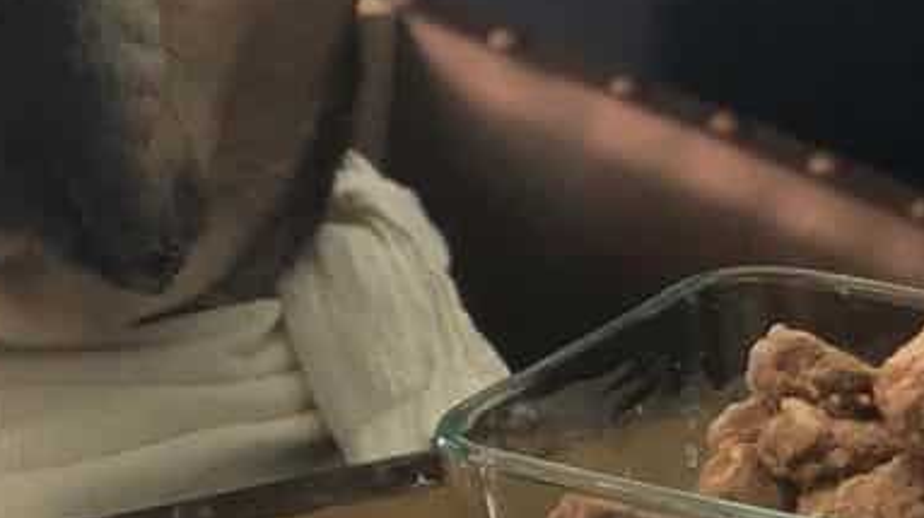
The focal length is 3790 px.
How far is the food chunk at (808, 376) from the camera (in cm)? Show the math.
Endpoints: (747, 356), (873, 384)
Physical span ≈ 3.1 cm
Span in pixels = √((873 - 747)² + (384 - 356)²) = 129 px
Depth = focal length × physical span / span in pixels = 3790 × 3.1 / 129 = 91.1 cm
